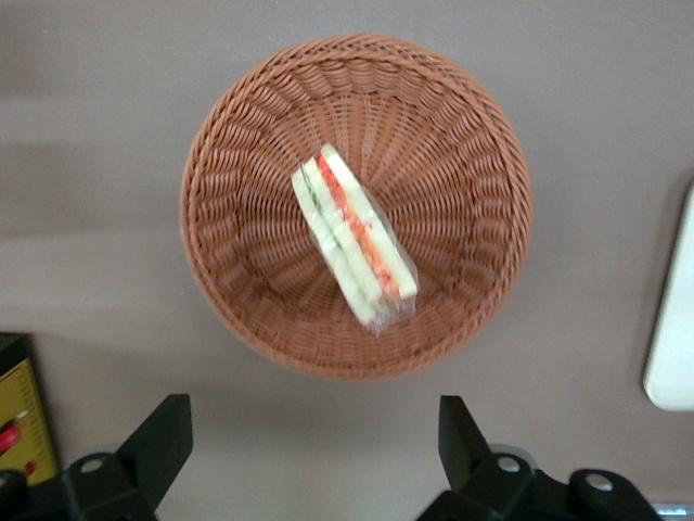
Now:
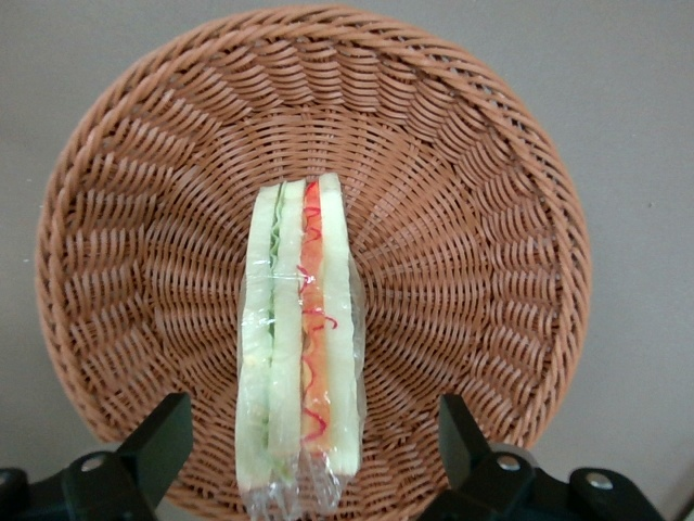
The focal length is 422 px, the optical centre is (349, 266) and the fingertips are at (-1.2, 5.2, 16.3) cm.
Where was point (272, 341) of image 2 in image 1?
[342, 251]
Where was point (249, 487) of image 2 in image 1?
[368, 322]
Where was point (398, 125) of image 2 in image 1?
[392, 96]
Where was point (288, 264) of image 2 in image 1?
[329, 208]
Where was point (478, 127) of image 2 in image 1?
[442, 92]
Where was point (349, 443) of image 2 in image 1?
[406, 278]
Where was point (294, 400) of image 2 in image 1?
[368, 273]
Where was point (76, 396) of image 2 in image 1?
[236, 327]
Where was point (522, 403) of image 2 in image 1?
[499, 267]
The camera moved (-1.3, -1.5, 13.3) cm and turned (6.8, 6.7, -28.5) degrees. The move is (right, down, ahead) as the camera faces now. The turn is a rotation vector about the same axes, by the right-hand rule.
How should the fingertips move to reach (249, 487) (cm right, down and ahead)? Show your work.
Match in image 1: (368, 322)
Lens distortion: small
With the camera's turn undone = (368, 322) rotated by (-6.8, -6.7, 28.5) degrees = (278, 363)
Parallax in y = 363 − 487 = -124 px
Pixels from centre = 363 − 266 = 97 px
Depth = (focal length × move down − pixels from centre × move ahead) ÷ parallax = (422 × (-1.5) − 97 × 13.3) ÷ (-124) = (-633 − 1290.1) ÷ (-124) = -1923.1 ÷ (-124) = 15.5 cm
Right of the camera = (x − centre x) × depth ÷ focal length = (249 − 349) × 15.5 ÷ 422 = -3.7 cm
Down from the camera = (y − centre y) × depth ÷ focal length = (487 − 266) × 15.5 ÷ 422 = 8.1 cm
Offset = (right, down, depth) − fingertips = (-3.7, 8.1, 15.5) − (-1.2, 5.2, 16.3) = (-2.5, 2.9, -0.8) cm
Between the fingers? no
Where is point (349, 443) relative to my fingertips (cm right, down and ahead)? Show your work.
Match in image 1: (406, 278)
Lens distortion: small
With the camera's turn undone = (406, 278) rotated by (-6.8, -6.7, 28.5) degrees = (334, 340)
Parallax in y = 340 − 443 = -103 px
Pixels from centre = 340 − 266 = 74 px
Depth = (focal length × move down − pixels from centre × move ahead) ÷ parallax = (422 × (-1.5) − 74 × 13.3) ÷ (-103) = (-633 − 984.2) ÷ (-103) = -1617.2 ÷ (-103) = 15.7 cm
Right of the camera = (x − centre x) × depth ÷ focal length = (349 − 349) × 15.7 ÷ 422 = 0.0 cm
Down from the camera = (y − centre y) × depth ÷ focal length = (443 − 266) × 15.7 ÷ 422 = 6.6 cm
Offset = (right, down, depth) − fingertips = (0.0, 6.6, 15.7) − (-1.2, 5.2, 16.3) = (1.2, 1.4, -0.6) cm
Between the fingers? maybe
